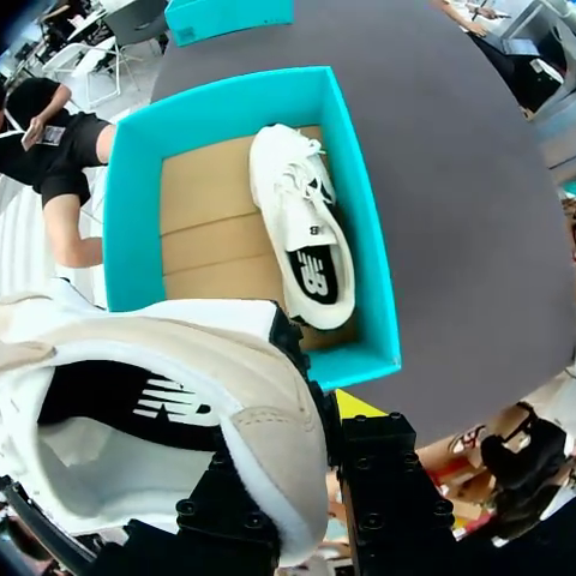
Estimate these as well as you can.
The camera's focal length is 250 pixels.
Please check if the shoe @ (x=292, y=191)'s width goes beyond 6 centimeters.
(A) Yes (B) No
A
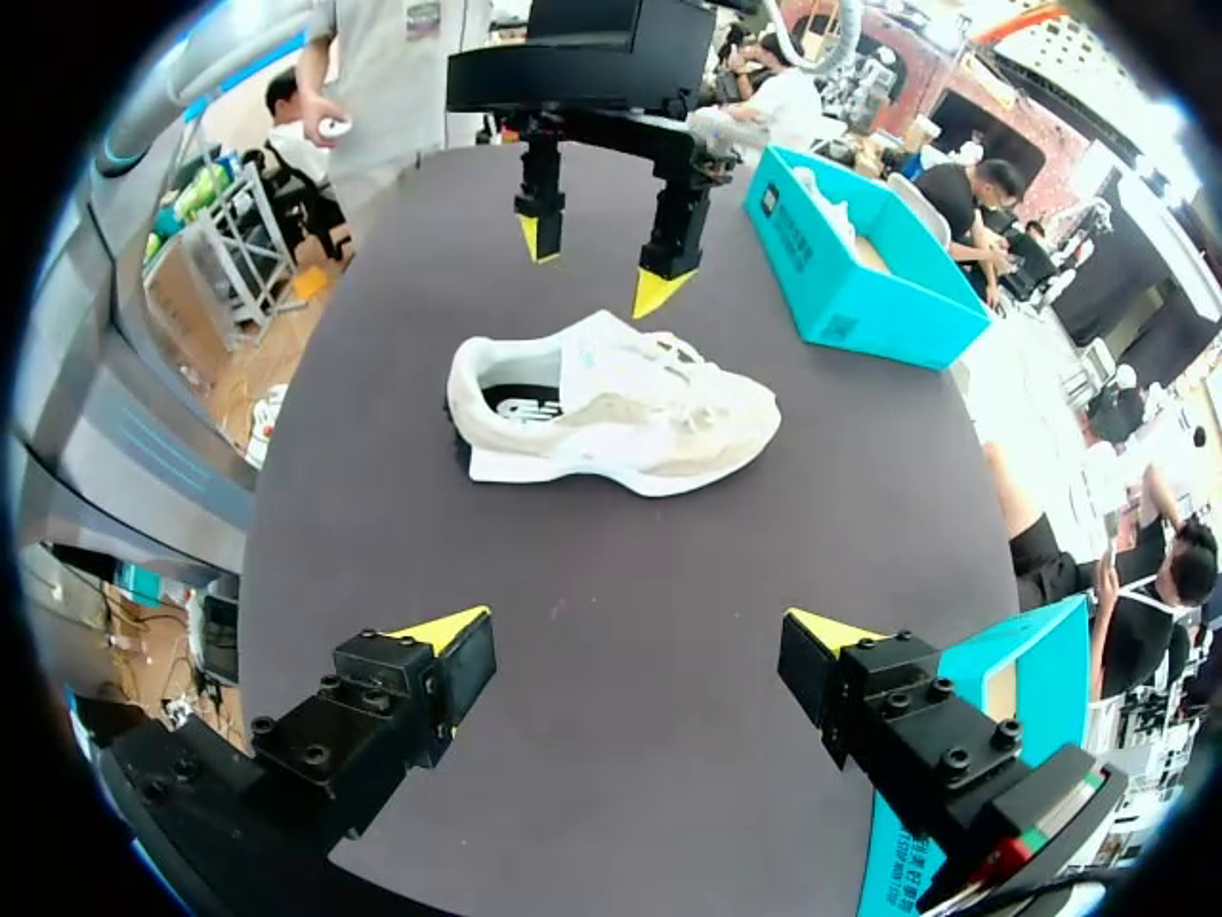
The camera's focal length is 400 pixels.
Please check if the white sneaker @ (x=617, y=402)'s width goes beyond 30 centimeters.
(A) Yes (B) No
B
